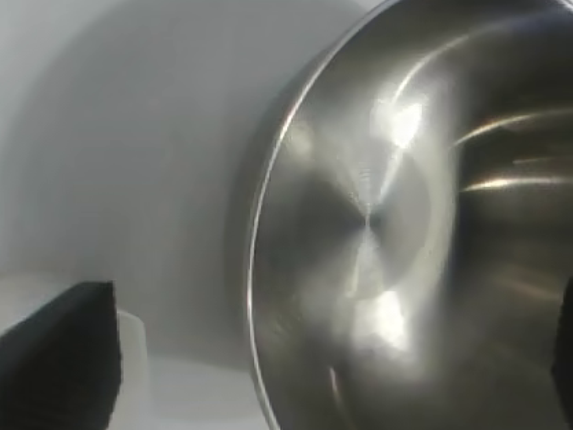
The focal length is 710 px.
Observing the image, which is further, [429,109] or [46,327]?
[429,109]

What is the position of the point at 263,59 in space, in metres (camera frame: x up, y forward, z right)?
(0.073, 0.331, -0.011)

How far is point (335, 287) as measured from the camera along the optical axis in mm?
360

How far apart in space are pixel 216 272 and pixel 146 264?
0.033 m

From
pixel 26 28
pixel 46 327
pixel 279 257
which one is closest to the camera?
pixel 46 327

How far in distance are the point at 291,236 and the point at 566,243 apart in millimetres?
135

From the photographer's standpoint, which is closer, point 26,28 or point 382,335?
point 26,28

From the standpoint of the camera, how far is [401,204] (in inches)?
14.20

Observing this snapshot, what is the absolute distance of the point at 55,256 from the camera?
29.8 cm

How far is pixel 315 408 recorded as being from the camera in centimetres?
32.2

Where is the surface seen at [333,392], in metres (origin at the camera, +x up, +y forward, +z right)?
(-0.083, 0.342, 0.022)

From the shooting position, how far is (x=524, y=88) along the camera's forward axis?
0.322 meters

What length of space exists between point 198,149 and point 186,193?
0.020 metres

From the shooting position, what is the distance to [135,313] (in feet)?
1.042

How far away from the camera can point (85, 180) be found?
0.301 metres

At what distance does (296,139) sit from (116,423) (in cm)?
14.8

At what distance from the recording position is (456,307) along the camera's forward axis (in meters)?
0.369

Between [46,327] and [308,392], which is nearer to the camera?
[46,327]

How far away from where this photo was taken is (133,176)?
310 millimetres

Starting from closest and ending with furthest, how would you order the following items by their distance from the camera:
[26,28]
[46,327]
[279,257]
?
[46,327] → [26,28] → [279,257]

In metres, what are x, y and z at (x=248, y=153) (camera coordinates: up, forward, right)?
(0.029, 0.334, -0.018)

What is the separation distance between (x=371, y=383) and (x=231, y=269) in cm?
9.0

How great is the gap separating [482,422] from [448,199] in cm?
10.9
